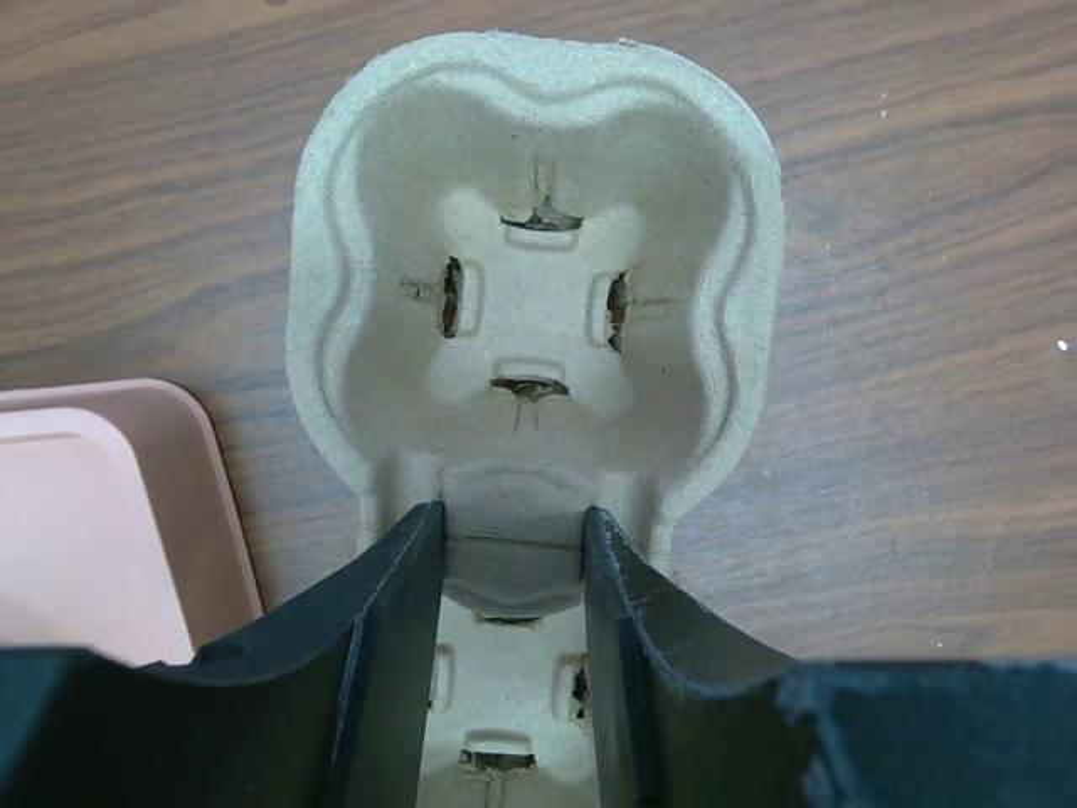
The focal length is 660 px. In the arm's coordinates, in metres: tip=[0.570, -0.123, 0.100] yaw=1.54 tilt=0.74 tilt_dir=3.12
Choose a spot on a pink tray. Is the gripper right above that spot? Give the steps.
Pink tray: pixel (125, 563)
Spot straight below the gripper: (513, 517)
Offset right in the image ≈ -0.130 m
Offset up in the image ≈ -0.033 m
Image right, in the arm's axes = (cos(yaw), sin(yaw)) = (cos(1.54), sin(1.54)) = (0.031, 1.000)
Image up, in the arm's axes = (-sin(yaw), cos(yaw)) = (-1.000, 0.031)
Move = offset right × image right + offset up × image up = -0.130 × (0.031, 1.000) + (-0.033) × (-1.000, 0.031) = (0.029, -0.131) m
Target = tip + move = (0.570, -0.123) + (0.029, -0.131) = (0.599, -0.254) m
Length of the move = √(0.029² + (-0.131)²) = 0.134 m
Lined up (within 0.02 m)? 0.134 ≥ 0.02, so no
